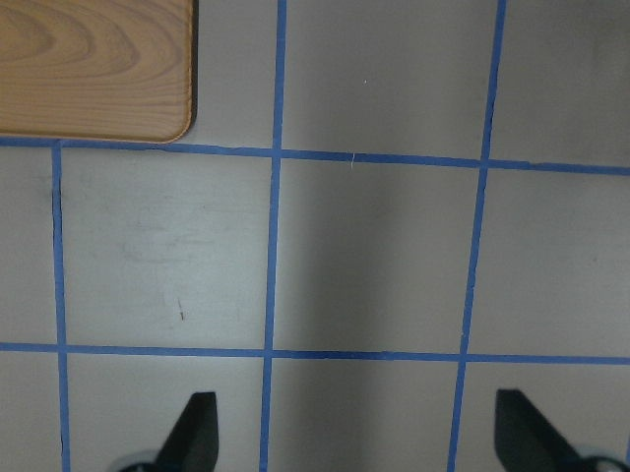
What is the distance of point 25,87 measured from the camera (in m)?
0.49

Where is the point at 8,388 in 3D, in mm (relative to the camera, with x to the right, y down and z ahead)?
(-369, 183, 538)

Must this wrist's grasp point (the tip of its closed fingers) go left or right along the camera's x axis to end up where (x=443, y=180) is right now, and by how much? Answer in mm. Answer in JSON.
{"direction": "right", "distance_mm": 133}

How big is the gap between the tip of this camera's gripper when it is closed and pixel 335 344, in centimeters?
40.0

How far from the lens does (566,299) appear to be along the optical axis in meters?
0.56

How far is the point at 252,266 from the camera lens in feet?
1.75

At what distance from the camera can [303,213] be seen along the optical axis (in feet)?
1.73

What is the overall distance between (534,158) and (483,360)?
0.25 m

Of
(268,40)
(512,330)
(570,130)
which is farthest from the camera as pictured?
(512,330)

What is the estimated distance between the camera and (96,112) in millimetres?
495

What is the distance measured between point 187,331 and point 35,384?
19.1 centimetres

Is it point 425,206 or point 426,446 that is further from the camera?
point 426,446

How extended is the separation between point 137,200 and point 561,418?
59.3 centimetres

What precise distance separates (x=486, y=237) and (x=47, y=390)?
0.56 m

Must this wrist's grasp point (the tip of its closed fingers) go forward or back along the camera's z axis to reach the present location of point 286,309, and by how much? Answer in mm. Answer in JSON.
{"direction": "forward", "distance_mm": 382}

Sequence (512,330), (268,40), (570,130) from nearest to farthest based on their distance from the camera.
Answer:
(268,40)
(570,130)
(512,330)

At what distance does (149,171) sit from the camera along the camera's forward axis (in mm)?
509

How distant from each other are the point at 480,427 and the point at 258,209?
39.5 cm

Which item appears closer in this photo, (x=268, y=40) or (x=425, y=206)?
(x=268, y=40)

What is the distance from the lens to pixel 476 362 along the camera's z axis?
0.57 metres

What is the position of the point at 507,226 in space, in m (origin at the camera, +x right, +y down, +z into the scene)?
(0.225, -0.010, 0.543)

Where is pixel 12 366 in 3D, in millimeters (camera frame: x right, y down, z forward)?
(-362, 155, 534)

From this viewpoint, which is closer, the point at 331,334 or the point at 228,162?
the point at 228,162

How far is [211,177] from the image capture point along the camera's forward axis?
51.4 centimetres

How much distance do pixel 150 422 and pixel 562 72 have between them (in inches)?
25.16

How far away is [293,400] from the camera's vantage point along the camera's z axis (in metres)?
0.56

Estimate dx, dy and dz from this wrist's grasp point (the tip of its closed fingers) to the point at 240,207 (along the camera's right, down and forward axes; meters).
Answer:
(-0.102, -0.090, 0.361)
